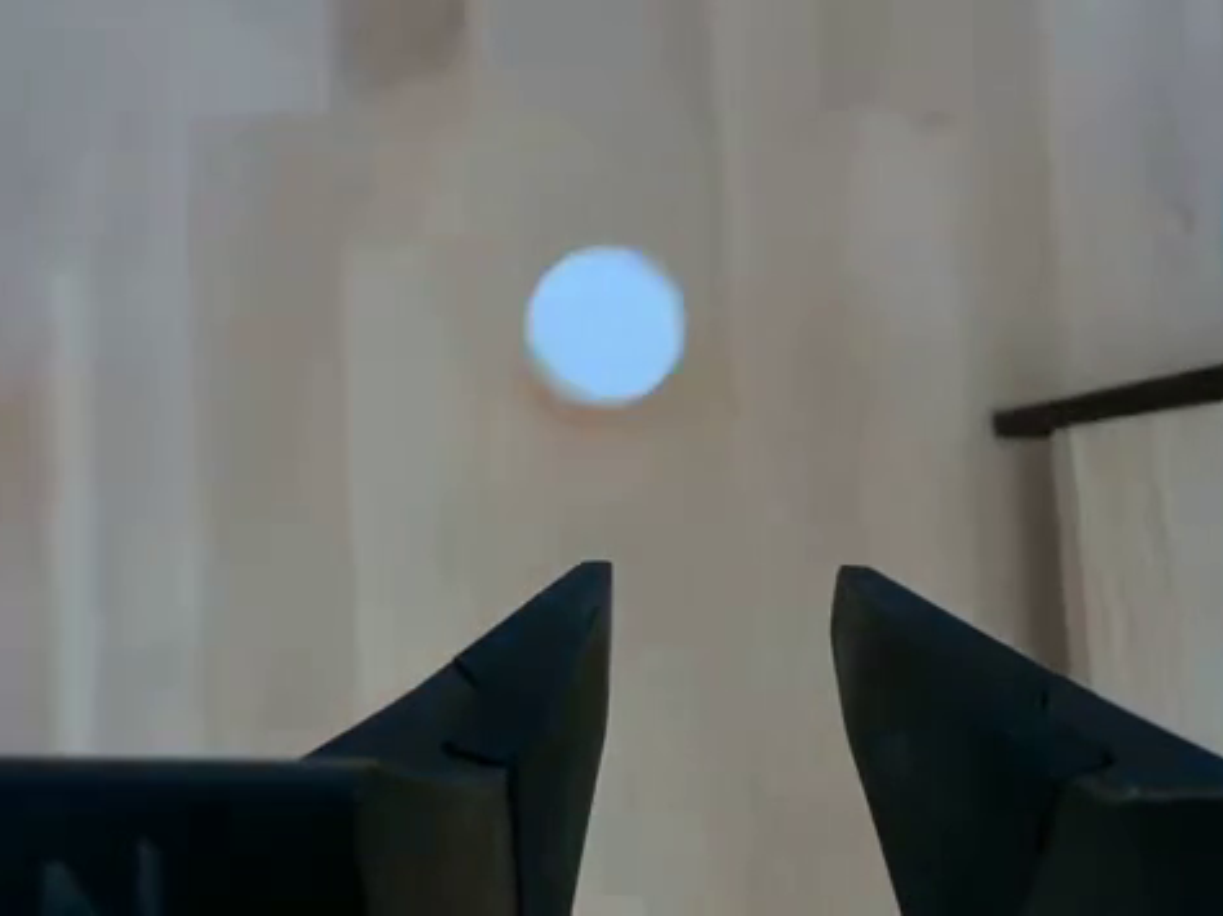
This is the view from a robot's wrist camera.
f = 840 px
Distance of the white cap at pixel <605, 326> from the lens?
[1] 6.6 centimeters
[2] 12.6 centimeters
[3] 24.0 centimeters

3

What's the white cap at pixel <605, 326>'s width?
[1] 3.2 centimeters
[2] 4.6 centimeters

2

